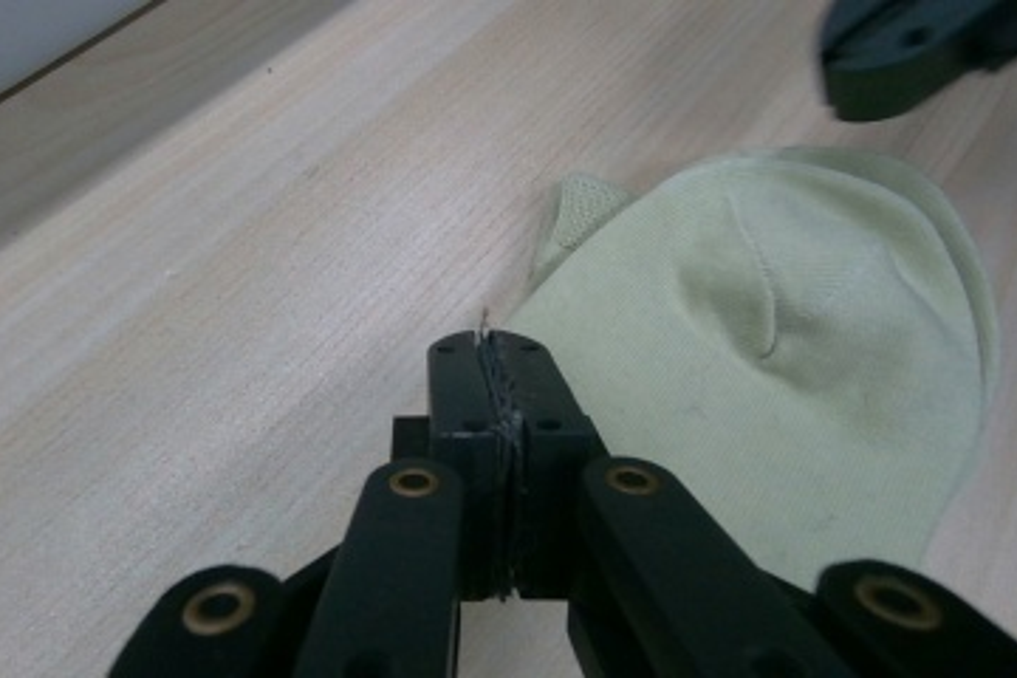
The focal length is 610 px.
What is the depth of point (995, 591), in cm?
12.2
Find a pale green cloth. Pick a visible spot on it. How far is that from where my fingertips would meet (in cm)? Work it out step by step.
Where the fingertips would meet: pixel (490, 374), depth ≈ 11.2 cm
Pale green cloth: pixel (758, 309), depth ≈ 13.4 cm
Ahead = object depth - fingertip depth = 13.4 - 11.2 = 2.2 cm
Right of the fingertips ≈ 6.1 cm
Down from the fingertips ≈ -1.3 cm
Straight-line distance = sqrt(ahead^2 + right^2 + down^2) = sqrt(2.2^2 + 6.1^2 + (-1.3)^2) = 6.6 cm
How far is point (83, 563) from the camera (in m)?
0.107
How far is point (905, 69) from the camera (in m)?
0.101
